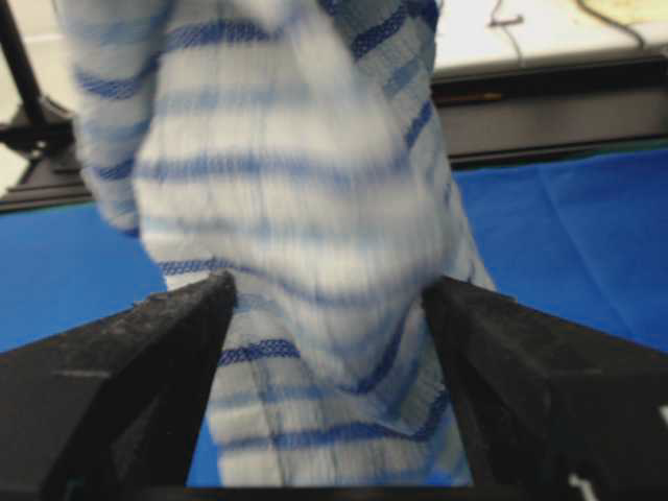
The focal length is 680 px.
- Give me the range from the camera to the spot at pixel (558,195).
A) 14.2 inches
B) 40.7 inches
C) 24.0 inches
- C
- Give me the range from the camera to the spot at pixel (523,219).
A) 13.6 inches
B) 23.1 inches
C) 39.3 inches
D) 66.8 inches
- B
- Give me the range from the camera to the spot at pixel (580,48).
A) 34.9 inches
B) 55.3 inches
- A
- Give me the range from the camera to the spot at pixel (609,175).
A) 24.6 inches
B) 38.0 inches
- A
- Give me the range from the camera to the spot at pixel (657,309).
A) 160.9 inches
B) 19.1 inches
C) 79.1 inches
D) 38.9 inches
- B
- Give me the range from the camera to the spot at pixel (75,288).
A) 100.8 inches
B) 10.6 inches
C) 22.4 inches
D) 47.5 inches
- C
